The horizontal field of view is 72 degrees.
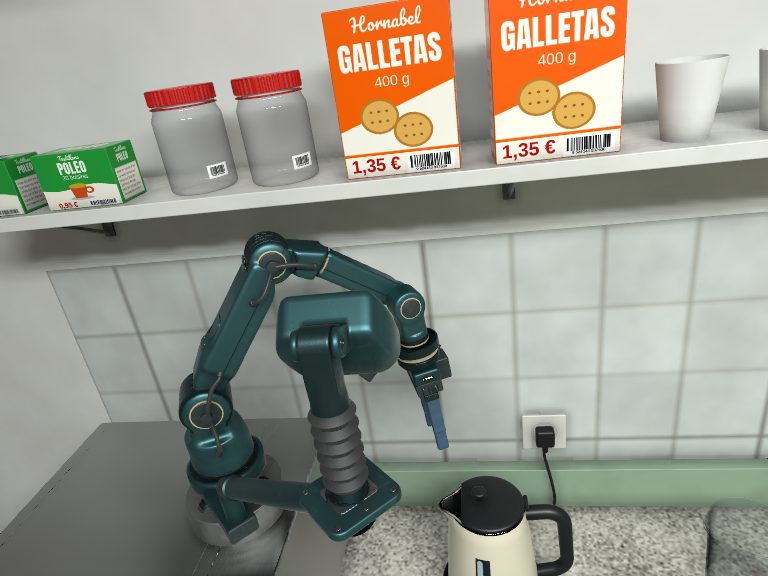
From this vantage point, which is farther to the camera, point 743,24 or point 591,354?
point 591,354

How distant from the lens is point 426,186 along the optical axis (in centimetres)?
68.5

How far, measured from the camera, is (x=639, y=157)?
63.7 centimetres

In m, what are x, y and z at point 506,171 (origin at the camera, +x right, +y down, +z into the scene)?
(0.153, -0.145, 0.664)

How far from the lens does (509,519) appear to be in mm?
834

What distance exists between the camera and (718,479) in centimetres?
102.8

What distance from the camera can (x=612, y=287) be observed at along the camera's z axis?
3.021ft

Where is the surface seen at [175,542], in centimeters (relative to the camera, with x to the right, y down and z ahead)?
(-31.0, 37.9, 79.3)

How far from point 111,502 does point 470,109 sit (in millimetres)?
867

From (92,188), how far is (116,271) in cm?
31.5

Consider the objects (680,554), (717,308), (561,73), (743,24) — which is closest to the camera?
(561,73)

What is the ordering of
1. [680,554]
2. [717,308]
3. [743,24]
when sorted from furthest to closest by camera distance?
[680,554]
[717,308]
[743,24]

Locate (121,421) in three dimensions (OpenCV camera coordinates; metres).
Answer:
(-0.595, 0.303, 1.208)

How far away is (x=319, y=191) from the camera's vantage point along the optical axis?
70.6 centimetres

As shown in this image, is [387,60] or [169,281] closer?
[387,60]

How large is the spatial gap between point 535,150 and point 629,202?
28.8 cm

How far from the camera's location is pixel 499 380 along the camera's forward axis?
3.385 ft

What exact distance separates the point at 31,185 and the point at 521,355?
86.1 centimetres

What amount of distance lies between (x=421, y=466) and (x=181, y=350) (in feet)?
1.827

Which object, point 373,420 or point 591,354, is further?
point 373,420

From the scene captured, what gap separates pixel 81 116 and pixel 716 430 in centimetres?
128.8

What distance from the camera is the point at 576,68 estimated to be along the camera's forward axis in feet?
2.021

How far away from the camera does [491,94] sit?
2.128 feet
